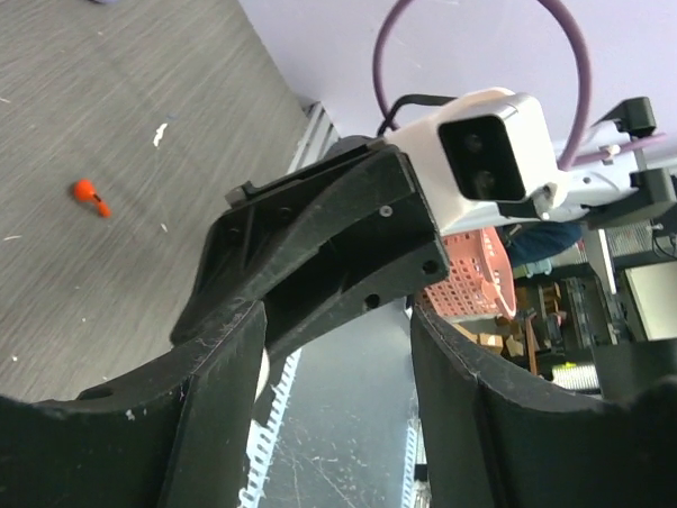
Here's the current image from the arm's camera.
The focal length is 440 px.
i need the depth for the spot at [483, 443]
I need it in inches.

2.7

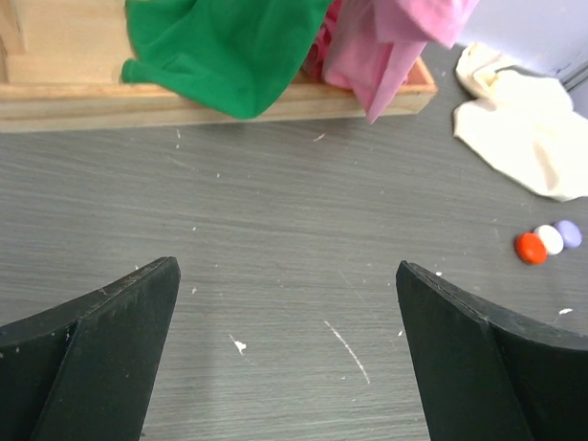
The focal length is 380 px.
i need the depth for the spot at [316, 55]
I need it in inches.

20.0

